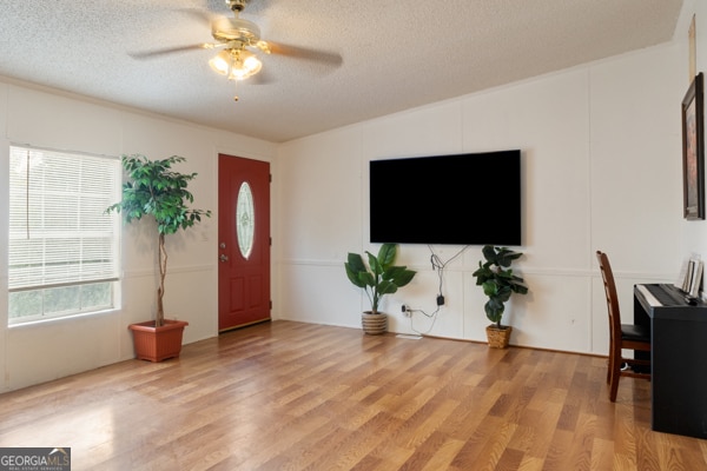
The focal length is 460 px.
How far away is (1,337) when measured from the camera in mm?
3463

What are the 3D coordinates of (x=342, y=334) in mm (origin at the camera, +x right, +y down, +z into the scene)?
(-129, 1145, 5320)

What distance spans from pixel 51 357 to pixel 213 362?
128 centimetres

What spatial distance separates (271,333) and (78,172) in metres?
2.63

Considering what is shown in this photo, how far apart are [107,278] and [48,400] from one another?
3.99 feet

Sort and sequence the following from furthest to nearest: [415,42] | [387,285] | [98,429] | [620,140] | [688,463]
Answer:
[387,285] > [620,140] > [415,42] > [98,429] > [688,463]

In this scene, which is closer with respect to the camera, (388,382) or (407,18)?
(407,18)

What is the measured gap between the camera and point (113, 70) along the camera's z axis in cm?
350

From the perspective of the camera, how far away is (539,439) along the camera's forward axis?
263 cm

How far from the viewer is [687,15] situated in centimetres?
347

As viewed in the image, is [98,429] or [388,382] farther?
[388,382]

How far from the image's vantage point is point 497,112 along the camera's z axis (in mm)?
4824

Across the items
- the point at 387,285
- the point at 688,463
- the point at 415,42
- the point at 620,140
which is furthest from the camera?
the point at 387,285

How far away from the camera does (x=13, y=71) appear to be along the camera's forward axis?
3.37m

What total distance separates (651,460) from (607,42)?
3224 millimetres

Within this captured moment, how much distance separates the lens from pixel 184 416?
2.99 metres

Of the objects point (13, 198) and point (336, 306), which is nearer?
point (13, 198)

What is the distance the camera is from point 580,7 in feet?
10.5

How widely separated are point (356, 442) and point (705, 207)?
2678 mm

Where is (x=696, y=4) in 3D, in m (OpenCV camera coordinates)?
(2.38, -1.60, 3.20)

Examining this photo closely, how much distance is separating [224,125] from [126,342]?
2485 millimetres

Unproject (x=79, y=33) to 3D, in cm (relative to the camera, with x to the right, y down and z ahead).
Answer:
(-172, -127, 291)

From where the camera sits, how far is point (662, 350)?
9.10 feet
